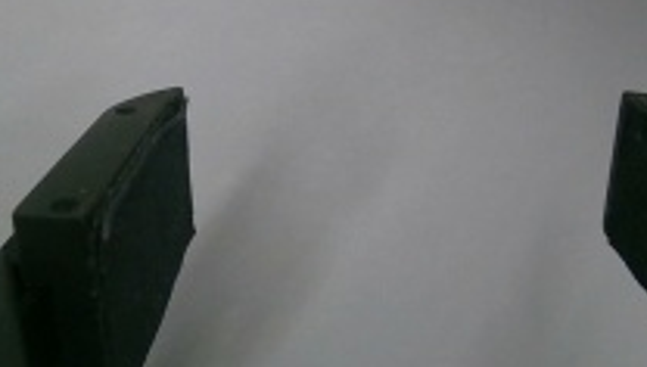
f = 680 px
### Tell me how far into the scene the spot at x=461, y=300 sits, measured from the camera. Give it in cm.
About 15.4cm.

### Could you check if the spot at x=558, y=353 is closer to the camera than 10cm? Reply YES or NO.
NO.

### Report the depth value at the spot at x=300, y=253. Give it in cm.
About 14.8cm.

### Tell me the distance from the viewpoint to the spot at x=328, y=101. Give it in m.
About 0.161m.

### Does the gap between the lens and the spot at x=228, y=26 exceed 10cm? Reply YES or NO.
YES.

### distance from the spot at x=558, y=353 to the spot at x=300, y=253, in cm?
About 6.4cm.

